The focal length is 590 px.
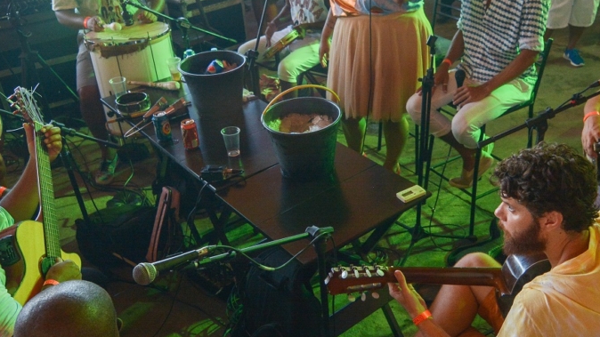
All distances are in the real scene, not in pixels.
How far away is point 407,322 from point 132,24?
3.01 m

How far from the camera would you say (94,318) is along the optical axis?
4.92 feet

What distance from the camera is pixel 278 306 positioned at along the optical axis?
254 centimetres

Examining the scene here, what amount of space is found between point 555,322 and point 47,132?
2.40 meters

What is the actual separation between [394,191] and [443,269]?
2.27 feet

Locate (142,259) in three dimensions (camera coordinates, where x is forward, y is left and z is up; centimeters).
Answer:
(353, 91, -53)

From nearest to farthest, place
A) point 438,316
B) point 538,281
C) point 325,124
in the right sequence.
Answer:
1. point 538,281
2. point 438,316
3. point 325,124

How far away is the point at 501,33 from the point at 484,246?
135cm

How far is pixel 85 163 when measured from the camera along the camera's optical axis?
4824mm

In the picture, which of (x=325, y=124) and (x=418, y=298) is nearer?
(x=418, y=298)

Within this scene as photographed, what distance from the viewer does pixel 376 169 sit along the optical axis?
9.50 ft

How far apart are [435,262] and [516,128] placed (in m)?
1.09

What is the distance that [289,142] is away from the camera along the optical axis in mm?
2664

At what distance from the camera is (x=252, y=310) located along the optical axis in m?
2.73

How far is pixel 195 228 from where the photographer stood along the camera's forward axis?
3.58 meters

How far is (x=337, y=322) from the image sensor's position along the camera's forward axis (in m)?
2.99

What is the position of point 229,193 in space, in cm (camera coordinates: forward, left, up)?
(286, 33, -12)

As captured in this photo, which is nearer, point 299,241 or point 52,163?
point 299,241

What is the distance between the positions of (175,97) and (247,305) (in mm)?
1651

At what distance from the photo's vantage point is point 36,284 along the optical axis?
8.34 ft

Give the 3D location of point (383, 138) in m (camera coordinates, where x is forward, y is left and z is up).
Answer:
(4.92, -0.72, 0.26)

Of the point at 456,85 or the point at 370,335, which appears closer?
the point at 370,335

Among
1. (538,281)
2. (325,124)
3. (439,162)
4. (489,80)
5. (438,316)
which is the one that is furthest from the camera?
(439,162)
